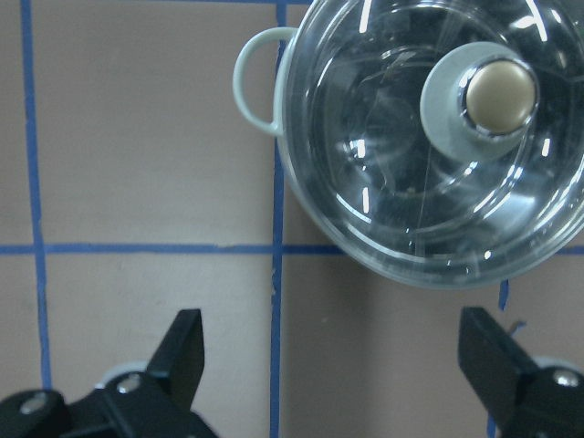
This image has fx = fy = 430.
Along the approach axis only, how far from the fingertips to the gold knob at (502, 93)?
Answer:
Ignoring sideways offset, the gold knob at (502, 93) is ahead of the fingertips along the approach axis by 8.9 cm.
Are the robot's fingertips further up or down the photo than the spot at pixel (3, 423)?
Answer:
In the photo, the robot's fingertips appear further up.
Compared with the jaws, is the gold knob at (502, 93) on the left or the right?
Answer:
The side of the gripper that the gold knob at (502, 93) is on is the right.
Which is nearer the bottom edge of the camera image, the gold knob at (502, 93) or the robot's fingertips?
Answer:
The robot's fingertips are nearer the bottom of the camera image than the gold knob at (502, 93).
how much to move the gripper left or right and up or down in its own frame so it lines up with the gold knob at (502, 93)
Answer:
To center the gold knob at (502, 93) on the tool axis, the gripper moves 9.4 cm to the right and 8.9 cm up.
